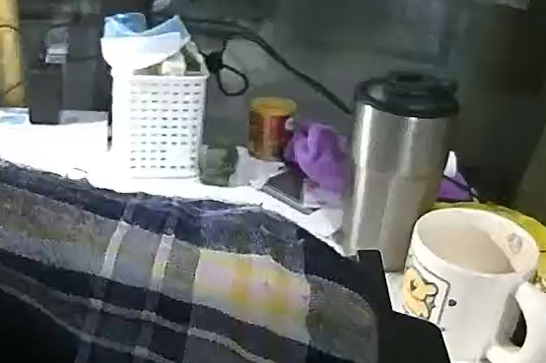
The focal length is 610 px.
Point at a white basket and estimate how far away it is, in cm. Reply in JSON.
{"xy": [158, 111], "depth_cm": 61.0}
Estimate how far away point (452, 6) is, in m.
0.754
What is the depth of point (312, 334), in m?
0.079
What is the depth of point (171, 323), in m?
0.074
